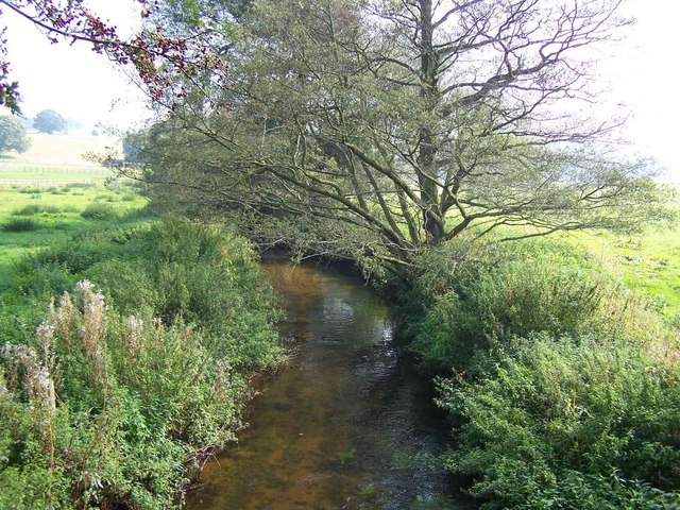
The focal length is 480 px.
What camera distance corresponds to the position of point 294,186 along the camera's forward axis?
48.3ft

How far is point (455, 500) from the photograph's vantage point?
6863 millimetres

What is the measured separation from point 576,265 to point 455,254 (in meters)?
3.02

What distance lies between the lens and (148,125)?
16156mm

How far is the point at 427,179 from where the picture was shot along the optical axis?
42.6 feet

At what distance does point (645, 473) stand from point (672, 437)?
514mm

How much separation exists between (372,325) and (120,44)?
11.9 m

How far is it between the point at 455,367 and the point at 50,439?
24.4 feet

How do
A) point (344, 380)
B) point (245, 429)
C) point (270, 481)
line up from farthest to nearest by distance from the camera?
point (344, 380)
point (245, 429)
point (270, 481)

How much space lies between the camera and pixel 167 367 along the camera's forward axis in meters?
7.27

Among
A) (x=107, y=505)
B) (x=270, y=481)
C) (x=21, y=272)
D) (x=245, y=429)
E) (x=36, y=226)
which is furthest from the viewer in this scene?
(x=36, y=226)

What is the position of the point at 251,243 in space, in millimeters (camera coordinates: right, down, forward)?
(-2852, -359, 15547)

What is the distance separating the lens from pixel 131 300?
952 centimetres

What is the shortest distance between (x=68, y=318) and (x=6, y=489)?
2.98 metres

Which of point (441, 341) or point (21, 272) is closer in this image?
point (441, 341)

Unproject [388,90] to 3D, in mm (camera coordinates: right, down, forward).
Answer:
(1172, -3980, 11727)

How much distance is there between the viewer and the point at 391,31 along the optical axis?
12.2 meters

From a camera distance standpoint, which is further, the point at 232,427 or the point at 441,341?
the point at 441,341

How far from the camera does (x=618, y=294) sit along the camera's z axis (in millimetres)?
9195

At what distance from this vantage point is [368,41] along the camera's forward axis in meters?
11.9

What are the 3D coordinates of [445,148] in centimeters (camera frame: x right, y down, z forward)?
(265, -268, 1213)

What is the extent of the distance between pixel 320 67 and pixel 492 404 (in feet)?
26.9

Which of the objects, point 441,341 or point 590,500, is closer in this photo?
point 590,500
